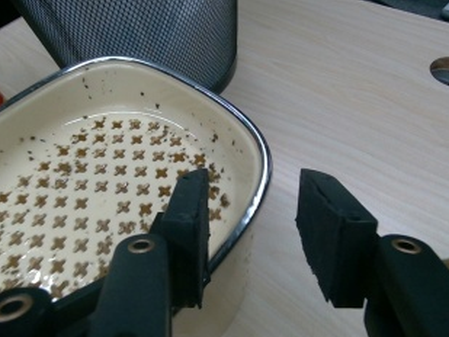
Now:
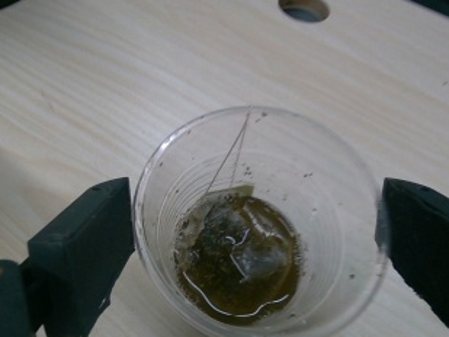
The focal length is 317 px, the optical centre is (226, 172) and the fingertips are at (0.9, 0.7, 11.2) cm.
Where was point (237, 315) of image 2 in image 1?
out of view
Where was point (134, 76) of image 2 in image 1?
[328, 153]
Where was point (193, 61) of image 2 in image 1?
[371, 135]
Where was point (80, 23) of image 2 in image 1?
[269, 108]
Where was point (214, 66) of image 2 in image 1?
[390, 138]
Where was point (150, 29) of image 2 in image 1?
[326, 109]
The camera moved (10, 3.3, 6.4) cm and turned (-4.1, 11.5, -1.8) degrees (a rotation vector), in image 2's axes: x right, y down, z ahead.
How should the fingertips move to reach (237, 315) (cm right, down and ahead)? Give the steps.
In image 1: out of view, so can't triangulate
Estimated depth: about 10.9 cm
Right of the camera = (x - centre x) * depth / focal length = (237 - 226) * 10.9 / 317 = 0.4 cm
Down from the camera = (y - centre y) * depth / focal length = (315 - 172) * 10.9 / 317 = 4.9 cm
Offset = (right, down, depth) - fingertips = (0.4, 4.9, 10.9) - (0.9, 0.7, 11.2) = (-0.5, 4.2, -0.3) cm
Would closing now pinch that exact spot? no
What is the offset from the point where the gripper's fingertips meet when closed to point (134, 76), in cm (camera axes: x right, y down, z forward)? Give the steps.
In image 1: (328, 153)
Lens distortion: small
Without the rotation = (328, 153) rotated by (4.1, -11.5, 1.8) degrees = (262, 133)
Disparity in x = 262 - 134 = 128 px
Pixels from centre = 262 - 226 = 36 px
Depth = (focal length * move right - pixels from centre * move ahead) / disparity = (317 * 10 - 36 * 6.4) / 128 = (3170 - 230.4) / 128 = 2939.6 / 128 = 23.0 cm
Right of the camera = (x - centre x) * depth / focal length = (134 - 226) * 23.0 / 317 = -6.7 cm
Down from the camera = (y - centre y) * depth / focal length = (76 - 172) * 23.0 / 317 = -7.0 cm
Offset = (right, down, depth) - fingertips = (-6.7, -7.0, 23.0) - (0.9, 0.7, 11.2) = (-7.6, -7.7, 11.8) cm
Would closing now pinch that exact spot? no
